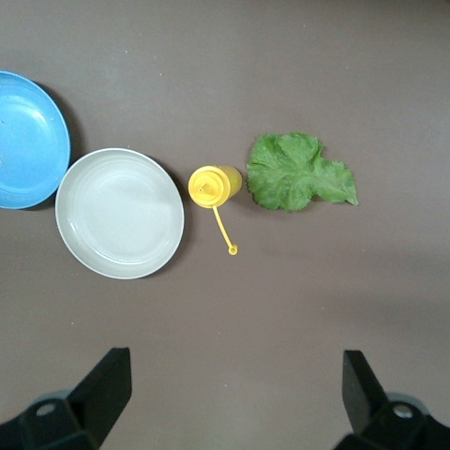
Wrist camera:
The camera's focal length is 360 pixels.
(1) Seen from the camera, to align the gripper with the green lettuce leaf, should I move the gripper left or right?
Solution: Right
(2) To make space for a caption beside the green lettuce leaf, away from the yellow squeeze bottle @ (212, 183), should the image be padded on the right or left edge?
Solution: Right
